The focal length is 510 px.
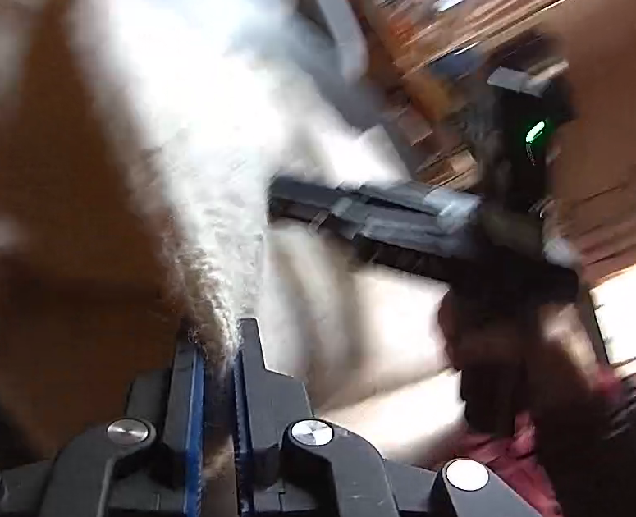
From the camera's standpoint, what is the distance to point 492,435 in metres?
0.279

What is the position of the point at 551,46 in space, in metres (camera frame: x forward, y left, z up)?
(2.253, -1.277, 1.034)

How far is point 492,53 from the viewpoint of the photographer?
2.149 meters

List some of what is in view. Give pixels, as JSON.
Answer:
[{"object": "sweater", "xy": [183, 81]}]

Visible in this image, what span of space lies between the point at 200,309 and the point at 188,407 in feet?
0.093

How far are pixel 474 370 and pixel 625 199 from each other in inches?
116.96

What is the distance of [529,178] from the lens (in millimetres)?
239

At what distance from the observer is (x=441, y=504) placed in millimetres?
74

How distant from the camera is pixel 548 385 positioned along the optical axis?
0.827 ft

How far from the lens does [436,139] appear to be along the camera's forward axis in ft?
5.917

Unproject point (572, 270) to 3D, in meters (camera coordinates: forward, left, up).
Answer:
(0.232, -0.131, -0.010)

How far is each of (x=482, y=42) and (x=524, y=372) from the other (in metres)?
2.029

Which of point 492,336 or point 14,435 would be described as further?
point 492,336

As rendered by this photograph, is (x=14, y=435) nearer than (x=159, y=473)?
No

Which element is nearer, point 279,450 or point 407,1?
point 279,450

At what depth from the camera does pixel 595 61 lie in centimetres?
245.4

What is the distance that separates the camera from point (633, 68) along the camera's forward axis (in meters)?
2.488

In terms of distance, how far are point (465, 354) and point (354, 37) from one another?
79.3 centimetres
